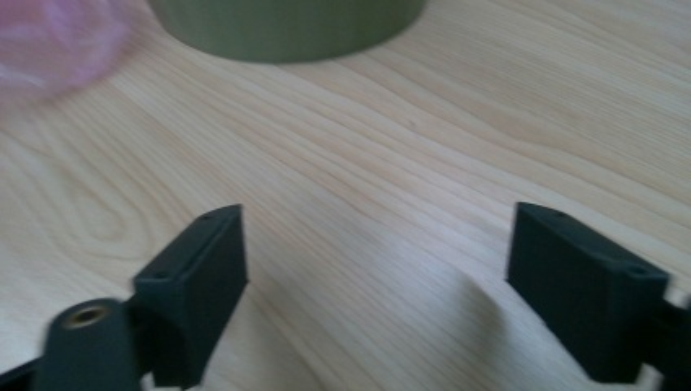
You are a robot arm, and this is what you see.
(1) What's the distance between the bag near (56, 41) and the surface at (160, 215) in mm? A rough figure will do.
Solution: roughly 129 mm
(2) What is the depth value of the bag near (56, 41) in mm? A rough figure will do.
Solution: Depth: 174 mm.
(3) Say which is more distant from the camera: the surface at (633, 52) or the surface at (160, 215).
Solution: Looks like the surface at (633, 52).
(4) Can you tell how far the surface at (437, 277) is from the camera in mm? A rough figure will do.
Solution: Estimated at 106 mm.
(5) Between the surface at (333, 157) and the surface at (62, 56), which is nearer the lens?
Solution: The nearer one is the surface at (333, 157).
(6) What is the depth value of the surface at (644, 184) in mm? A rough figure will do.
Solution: It's 127 mm away.
